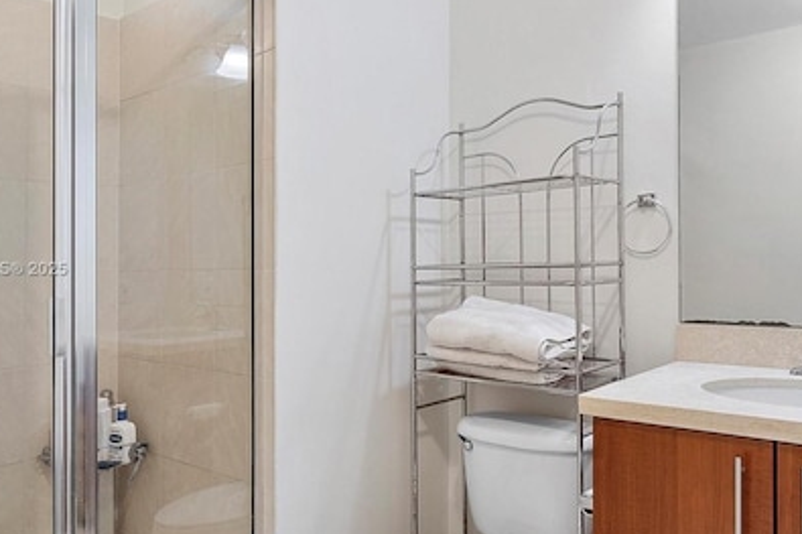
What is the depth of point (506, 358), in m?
1.88
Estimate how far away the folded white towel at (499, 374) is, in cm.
182.5
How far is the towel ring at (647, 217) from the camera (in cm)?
192.7
